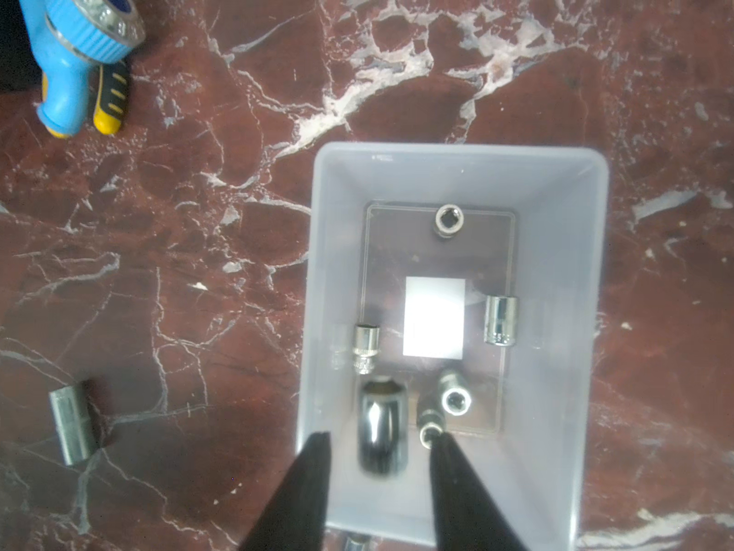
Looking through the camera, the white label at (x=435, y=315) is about 7 in away.
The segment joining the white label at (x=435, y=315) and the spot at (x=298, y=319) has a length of 3 in.
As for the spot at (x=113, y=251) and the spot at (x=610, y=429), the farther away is the spot at (x=113, y=251).
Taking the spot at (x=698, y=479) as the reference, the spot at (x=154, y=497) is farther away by 2 in.
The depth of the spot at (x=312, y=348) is 5 in.
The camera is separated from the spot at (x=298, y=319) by 8 in.
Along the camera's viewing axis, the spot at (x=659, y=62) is 7 in out.
